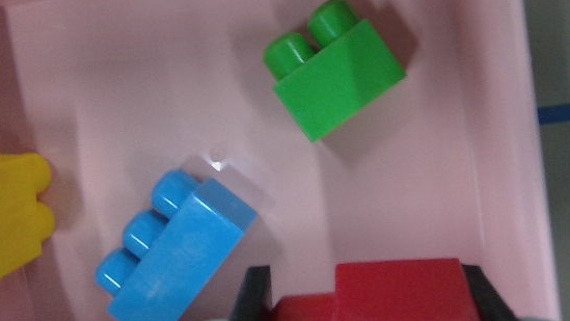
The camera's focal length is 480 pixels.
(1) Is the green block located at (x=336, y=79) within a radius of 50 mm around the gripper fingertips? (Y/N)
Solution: N
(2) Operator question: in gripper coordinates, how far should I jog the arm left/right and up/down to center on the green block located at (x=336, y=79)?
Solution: left by 7 mm, up by 66 mm
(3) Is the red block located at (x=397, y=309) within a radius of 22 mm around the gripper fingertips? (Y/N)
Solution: N
